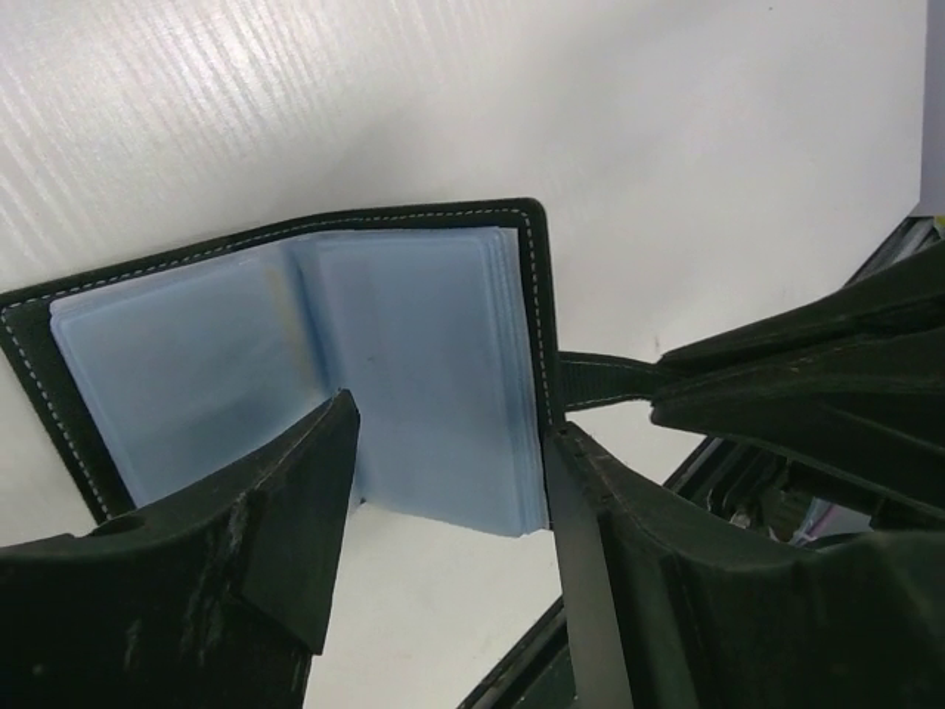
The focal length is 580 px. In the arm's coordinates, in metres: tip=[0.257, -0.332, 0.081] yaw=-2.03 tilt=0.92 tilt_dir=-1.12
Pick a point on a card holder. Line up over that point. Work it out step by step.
Card holder: at (163, 365)
Spot straight below the gripper: (396, 411)
Gap right in the picture ~ -0.057 m
Gap up in the picture ~ 0.018 m
Picture right, in the arm's axes = (cos(yaw), sin(yaw)) = (cos(-2.03), sin(-2.03)) = (-0.443, -0.896)
Picture up, in the arm's axes = (-sin(yaw), cos(yaw)) = (0.896, -0.443)
Move = gap right * picture right + gap up * picture up = -0.057 * (-0.443, -0.896) + 0.018 * (0.896, -0.443) = (0.041, 0.043) m
New position = tip + move = (0.257, -0.332) + (0.041, 0.043) = (0.298, -0.289) m
Length of the move = sqrt(0.041**2 + 0.043**2) = 0.059 m
Already lined up (within 0.02 m)? 0.059 >= 0.02, so no
